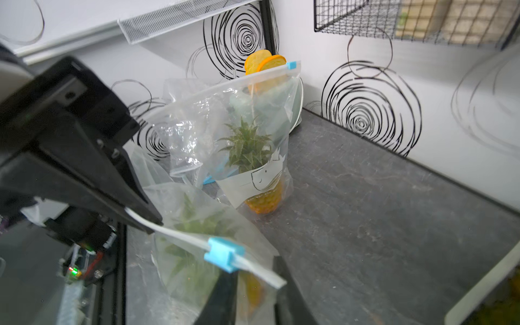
**After rotating the image 180 degrees, would the blue clip located at 224,256 be shown lower than the pineapple located at 250,150?**
no

**Suppose a leash fixed at the camera lets a toy go as far as the blue clip located at 224,256 at most. Could the toy get to the pineapple located at 250,150?**
no

